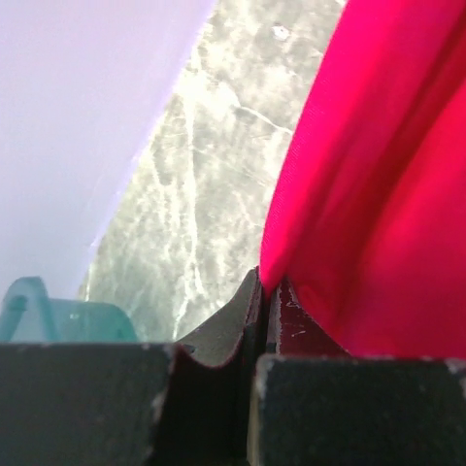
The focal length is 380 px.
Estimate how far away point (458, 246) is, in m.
0.16
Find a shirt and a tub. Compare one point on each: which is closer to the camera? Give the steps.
Shirt: pixel (445, 194), depth: about 16.1 cm
Tub: pixel (36, 310), depth: about 29.1 cm
Depths: 16.1 < 29.1
Closer to the camera: shirt
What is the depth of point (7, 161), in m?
0.31
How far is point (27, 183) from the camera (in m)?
0.33
